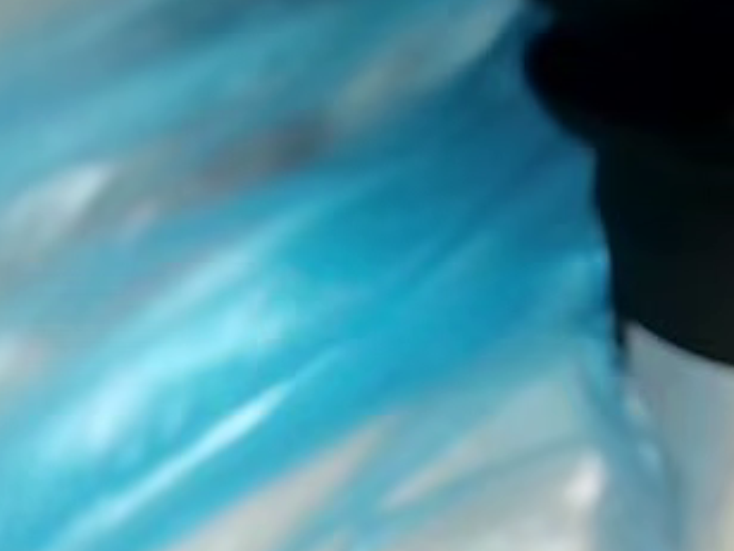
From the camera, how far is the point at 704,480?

0.166 m

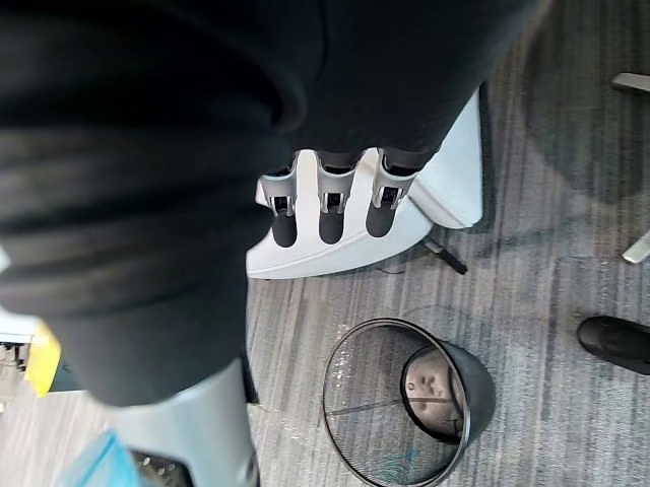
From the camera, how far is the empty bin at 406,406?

0.626 m

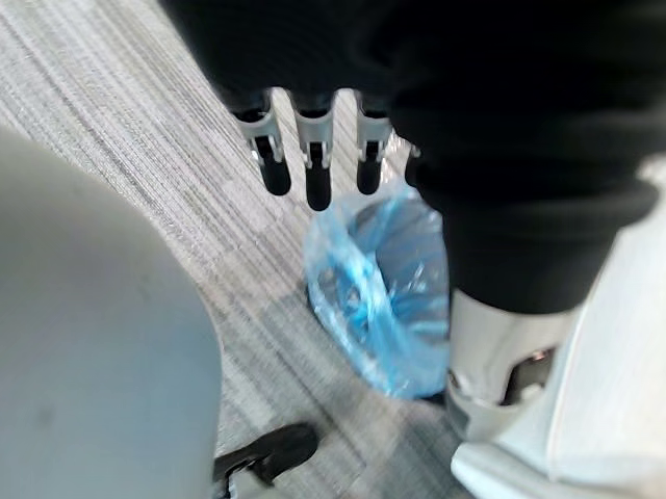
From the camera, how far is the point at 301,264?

0.609 m

